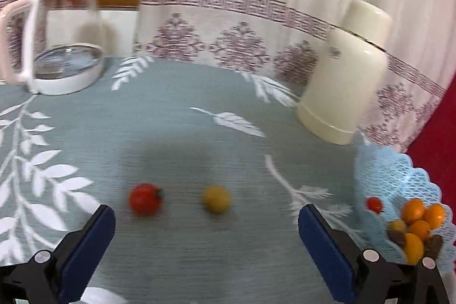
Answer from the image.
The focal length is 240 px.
Operator: Suppose the small yellow fruit located at 216,198 stays put and the small red fruit located at 144,198 gets nudged toward it. Seen from the camera, does the small red fruit located at 144,198 slide right or left? Answer in JSON.
Robot: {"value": "right"}
Operator: After a left-right flip of the image, is the small yellow fruit located at 216,198 to the right or left of the small red fruit located at 144,198? Answer in JSON.
Robot: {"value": "left"}
